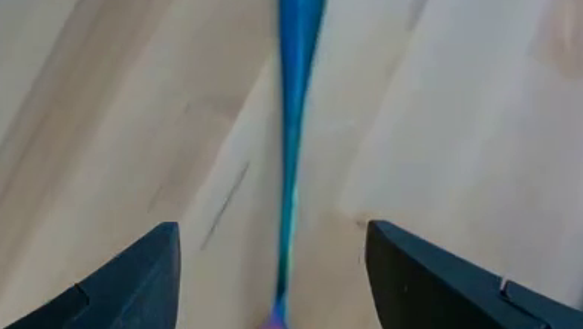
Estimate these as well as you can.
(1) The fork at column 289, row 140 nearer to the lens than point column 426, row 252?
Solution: no
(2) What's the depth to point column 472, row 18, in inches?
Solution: About 7.8 in from the camera.
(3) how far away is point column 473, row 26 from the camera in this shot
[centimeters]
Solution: 19.9 cm.
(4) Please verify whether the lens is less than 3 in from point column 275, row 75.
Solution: no
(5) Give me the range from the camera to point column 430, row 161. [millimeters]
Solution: The camera is 186 mm from point column 430, row 161.
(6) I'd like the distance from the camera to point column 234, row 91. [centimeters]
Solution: Roughly 17.9 cm.
